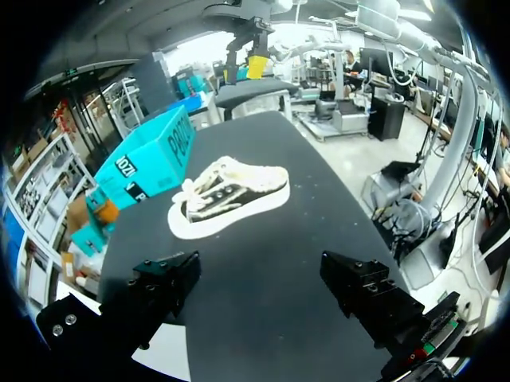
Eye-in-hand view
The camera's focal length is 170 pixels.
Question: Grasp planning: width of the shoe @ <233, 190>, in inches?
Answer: Looks like 4.8 in.

